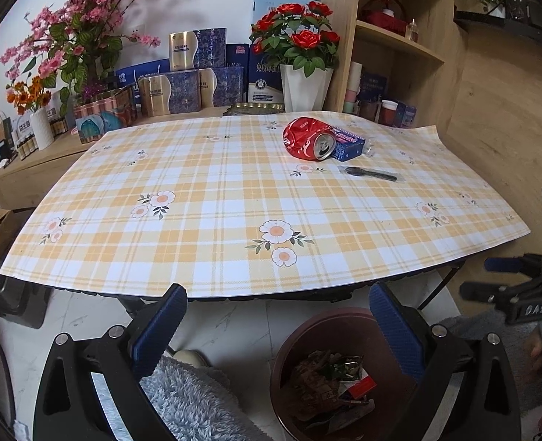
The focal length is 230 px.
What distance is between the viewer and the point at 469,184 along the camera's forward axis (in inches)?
17.33

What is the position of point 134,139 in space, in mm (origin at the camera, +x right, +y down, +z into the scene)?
(-351, -205, 478)

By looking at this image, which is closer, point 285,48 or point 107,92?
point 285,48

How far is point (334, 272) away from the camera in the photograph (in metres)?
0.228

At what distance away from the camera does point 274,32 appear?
19.44 inches

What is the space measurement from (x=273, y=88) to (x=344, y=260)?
32.71 inches

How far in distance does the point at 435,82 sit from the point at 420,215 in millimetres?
728

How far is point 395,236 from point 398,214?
0.186ft

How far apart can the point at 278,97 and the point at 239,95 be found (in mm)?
168

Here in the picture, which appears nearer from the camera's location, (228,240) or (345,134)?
(228,240)

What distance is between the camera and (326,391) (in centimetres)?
33.1

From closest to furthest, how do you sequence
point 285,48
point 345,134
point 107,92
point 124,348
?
1. point 124,348
2. point 345,134
3. point 285,48
4. point 107,92

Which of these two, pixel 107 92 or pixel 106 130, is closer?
pixel 106 130

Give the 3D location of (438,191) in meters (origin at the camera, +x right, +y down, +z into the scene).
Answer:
(0.353, -0.060, 0.379)

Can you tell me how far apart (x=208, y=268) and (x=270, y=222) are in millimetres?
98

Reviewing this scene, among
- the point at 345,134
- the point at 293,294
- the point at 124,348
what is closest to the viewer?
the point at 124,348

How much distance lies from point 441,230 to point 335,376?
34.6 cm

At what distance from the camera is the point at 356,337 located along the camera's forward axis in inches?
15.47

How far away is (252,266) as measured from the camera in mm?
228

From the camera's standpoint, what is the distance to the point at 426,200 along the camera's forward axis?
1.141ft

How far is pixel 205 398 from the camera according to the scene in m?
0.132

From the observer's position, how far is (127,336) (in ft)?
0.206

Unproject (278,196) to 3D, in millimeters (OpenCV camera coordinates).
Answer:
(11, -34, 321)
